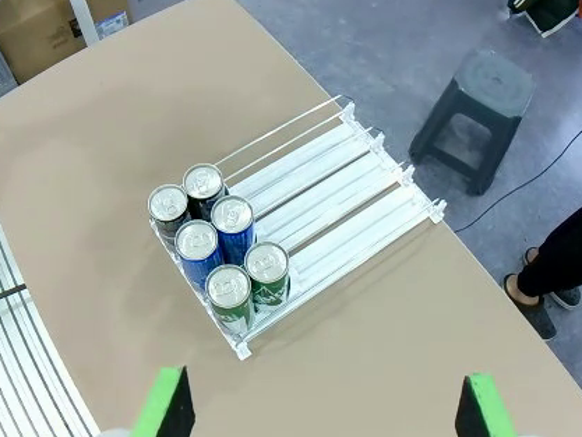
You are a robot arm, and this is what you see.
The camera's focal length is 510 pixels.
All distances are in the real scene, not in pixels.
A straight line from pixel column 2, row 335 to pixel column 84, row 164 would be 34.9 cm long.
The direct distance between pixel column 540, row 161 and pixel column 489, row 190 works out to 31.6 cm.
Judging by eye, pixel column 490, row 104 is 148.2 cm from the camera.
Pixel column 84, row 164 has a depth from the camera of 79.7 cm.
The distance from pixel column 408, row 246 to pixel column 490, row 104 is 96.2 cm.
When pixel column 235, row 138 and pixel column 540, row 161 are compared by camera distance, the farther is pixel column 540, row 161.
